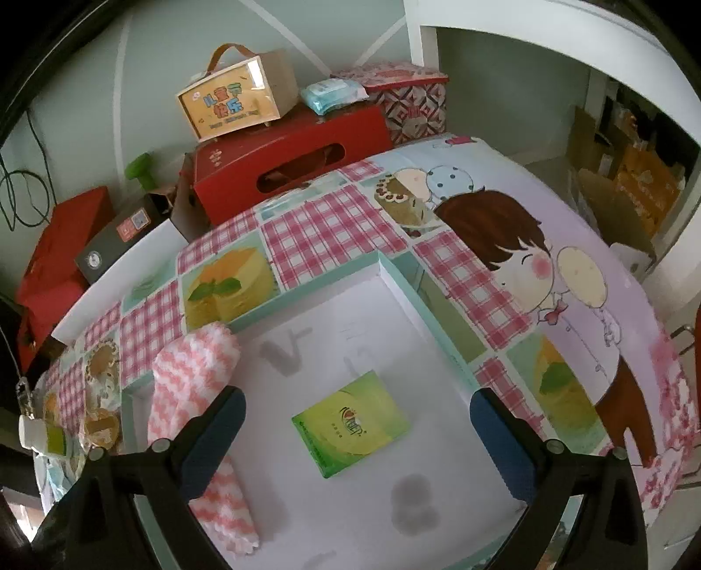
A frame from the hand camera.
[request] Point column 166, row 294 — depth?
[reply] 27.2 centimetres
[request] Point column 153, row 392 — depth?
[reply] 20.7 centimetres
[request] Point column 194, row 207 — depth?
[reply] 40.6 centimetres
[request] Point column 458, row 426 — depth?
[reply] 16.2 centimetres
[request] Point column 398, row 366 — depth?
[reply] 19.1 centimetres
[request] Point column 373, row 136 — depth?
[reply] 38.5 centimetres
